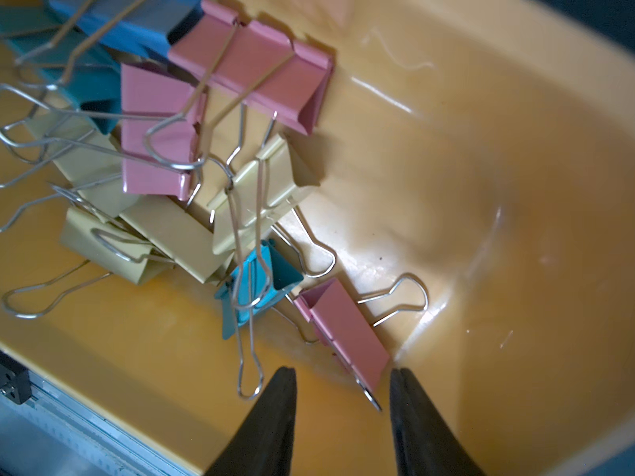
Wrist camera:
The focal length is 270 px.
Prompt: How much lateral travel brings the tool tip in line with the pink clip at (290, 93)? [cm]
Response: left by 1.7

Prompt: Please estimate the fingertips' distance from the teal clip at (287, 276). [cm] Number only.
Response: 5.3

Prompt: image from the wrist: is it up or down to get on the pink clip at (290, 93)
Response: up

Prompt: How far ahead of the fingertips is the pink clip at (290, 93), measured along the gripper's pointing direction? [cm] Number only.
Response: 4.5

